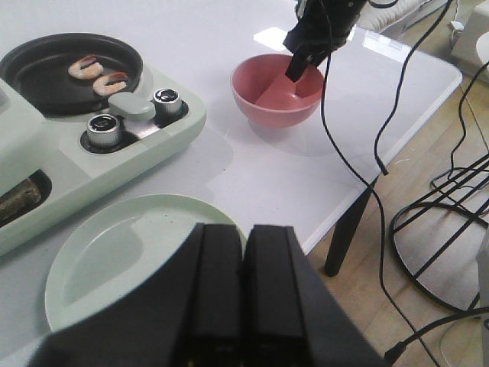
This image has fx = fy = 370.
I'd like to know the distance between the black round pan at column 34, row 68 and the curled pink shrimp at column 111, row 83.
I get 105 mm.
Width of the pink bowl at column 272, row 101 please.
Maybe 132 mm.
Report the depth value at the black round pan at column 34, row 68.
About 488 mm from the camera.
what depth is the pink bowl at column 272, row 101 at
567 mm, roughly.
